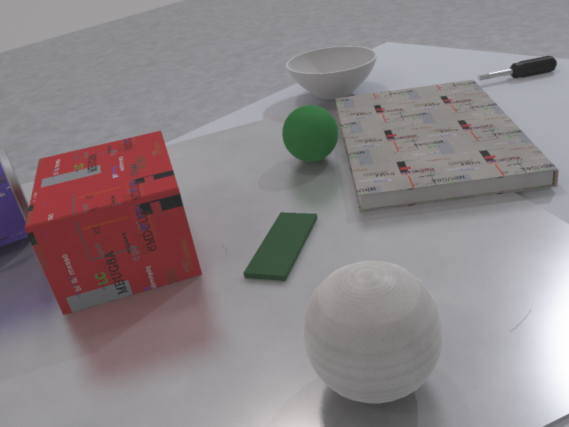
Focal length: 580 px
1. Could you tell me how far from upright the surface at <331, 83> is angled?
Approx. 32°.
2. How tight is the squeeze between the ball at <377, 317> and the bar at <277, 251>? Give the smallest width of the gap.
Approx. 64 millimetres.
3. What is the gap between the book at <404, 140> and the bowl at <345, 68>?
Approx. 15 millimetres.
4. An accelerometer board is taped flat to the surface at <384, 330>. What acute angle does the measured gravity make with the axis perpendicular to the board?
Approx. 50°.
